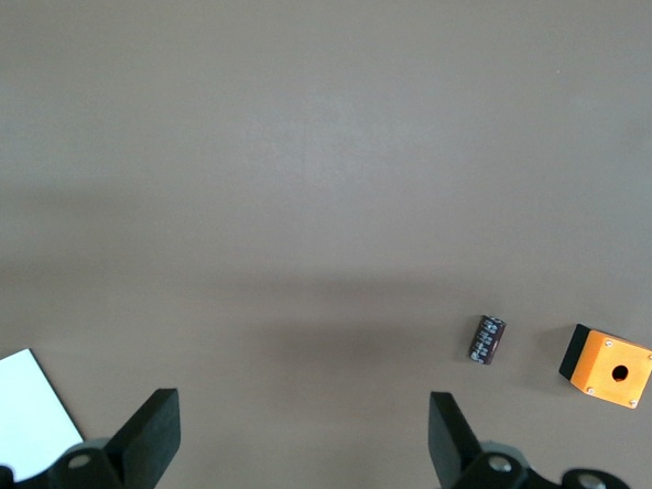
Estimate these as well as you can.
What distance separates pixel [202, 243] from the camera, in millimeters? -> ~589 millimeters
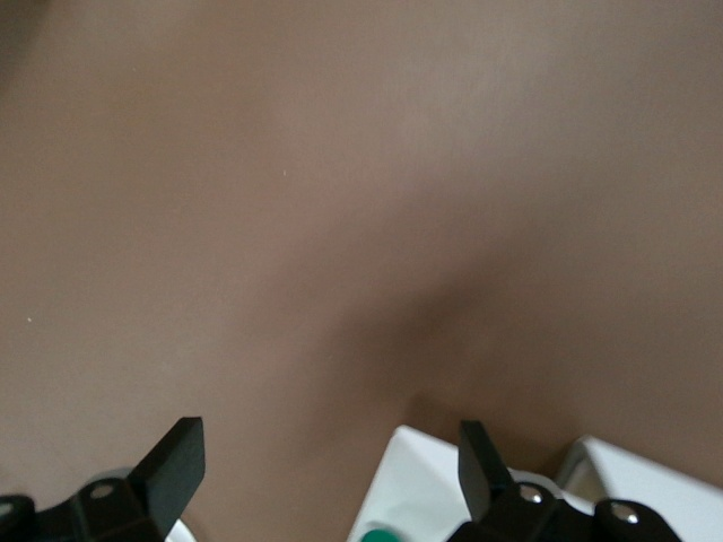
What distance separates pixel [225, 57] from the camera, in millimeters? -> ~353 millimeters
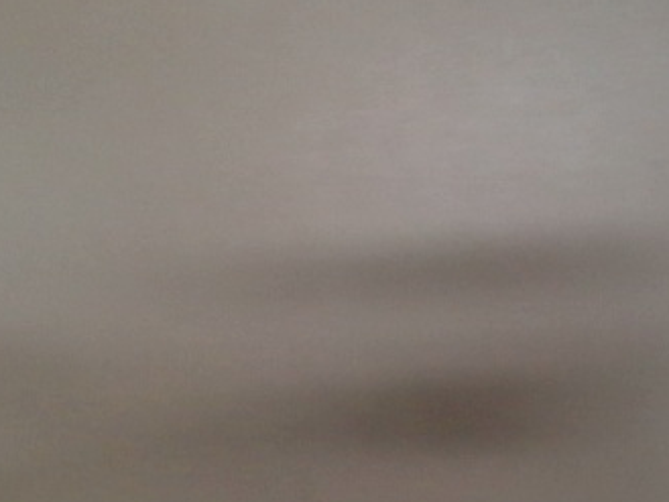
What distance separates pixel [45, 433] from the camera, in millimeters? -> ~509 millimeters
